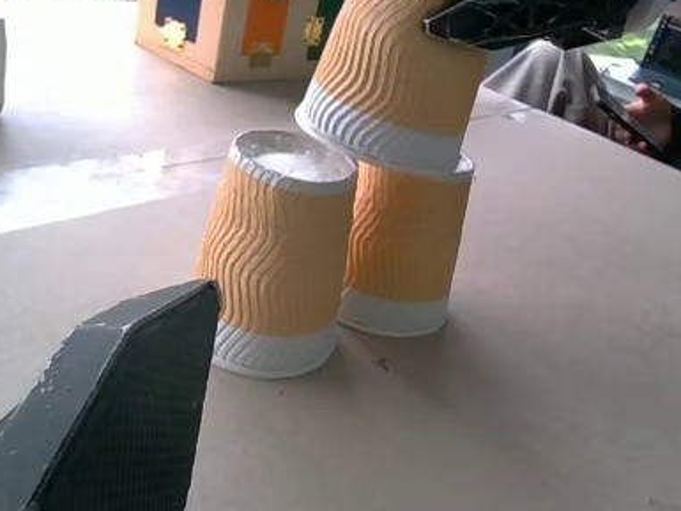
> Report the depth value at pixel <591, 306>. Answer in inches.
16.3 inches
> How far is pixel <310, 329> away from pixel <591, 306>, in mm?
204 millimetres
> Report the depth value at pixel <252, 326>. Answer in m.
0.286 metres
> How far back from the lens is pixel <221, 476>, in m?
0.240 metres
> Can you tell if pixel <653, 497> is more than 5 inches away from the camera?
Yes
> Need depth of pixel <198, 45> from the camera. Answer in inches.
24.4 inches
